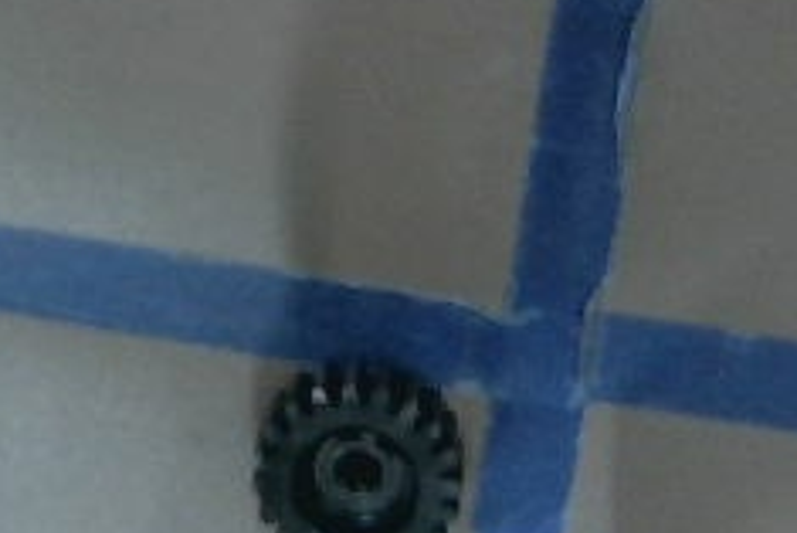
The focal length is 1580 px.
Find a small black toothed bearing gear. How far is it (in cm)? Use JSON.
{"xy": [361, 443], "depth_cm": 16.4}
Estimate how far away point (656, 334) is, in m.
0.166
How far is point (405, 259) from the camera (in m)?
0.168
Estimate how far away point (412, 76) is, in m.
0.164
